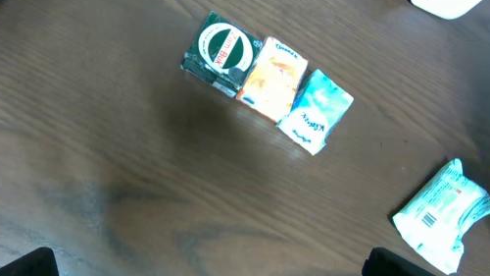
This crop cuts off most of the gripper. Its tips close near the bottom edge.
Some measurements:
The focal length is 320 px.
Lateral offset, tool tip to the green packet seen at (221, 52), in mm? Probably 14 mm right.
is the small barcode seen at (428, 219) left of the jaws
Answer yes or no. No.
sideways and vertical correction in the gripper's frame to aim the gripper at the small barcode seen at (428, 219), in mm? Shift 244 mm right and 145 mm down.
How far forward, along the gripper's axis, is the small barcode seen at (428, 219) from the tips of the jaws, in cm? About 21.1 cm.
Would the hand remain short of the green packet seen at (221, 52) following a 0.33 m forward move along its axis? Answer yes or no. No.
